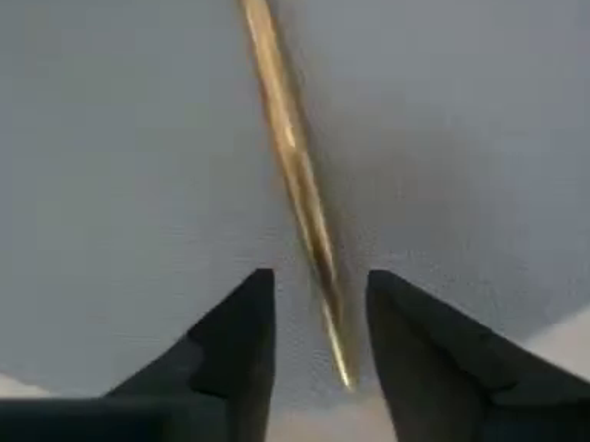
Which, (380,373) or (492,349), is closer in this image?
(492,349)

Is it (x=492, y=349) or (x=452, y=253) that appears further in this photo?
(x=452, y=253)

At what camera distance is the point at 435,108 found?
120 millimetres

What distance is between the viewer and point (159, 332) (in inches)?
5.48

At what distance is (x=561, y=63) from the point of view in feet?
0.376

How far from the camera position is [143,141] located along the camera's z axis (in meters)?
0.135

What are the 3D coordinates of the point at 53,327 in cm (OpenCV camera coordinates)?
(-7.2, 3.1, 14.5)

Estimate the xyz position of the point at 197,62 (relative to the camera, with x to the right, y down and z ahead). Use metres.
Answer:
(-0.026, -0.042, 0.130)

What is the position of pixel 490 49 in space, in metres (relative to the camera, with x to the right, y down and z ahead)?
(0.046, -0.040, 0.117)

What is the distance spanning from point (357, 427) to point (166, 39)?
11.5 cm

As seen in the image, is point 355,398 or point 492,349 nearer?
point 492,349

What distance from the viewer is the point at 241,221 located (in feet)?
0.432

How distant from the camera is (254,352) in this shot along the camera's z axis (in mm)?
70

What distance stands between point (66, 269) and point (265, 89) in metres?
0.077

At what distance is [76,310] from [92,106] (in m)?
0.059

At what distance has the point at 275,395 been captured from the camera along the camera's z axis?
13.5cm

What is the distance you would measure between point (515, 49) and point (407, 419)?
8.6 cm

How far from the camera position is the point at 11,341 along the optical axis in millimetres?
148

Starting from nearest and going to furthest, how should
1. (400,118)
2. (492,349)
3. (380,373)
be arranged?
(492,349), (380,373), (400,118)

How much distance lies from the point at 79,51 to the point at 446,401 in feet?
0.416

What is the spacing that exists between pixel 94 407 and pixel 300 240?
0.097m

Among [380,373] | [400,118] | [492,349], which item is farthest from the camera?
[400,118]

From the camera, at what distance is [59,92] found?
0.137 m
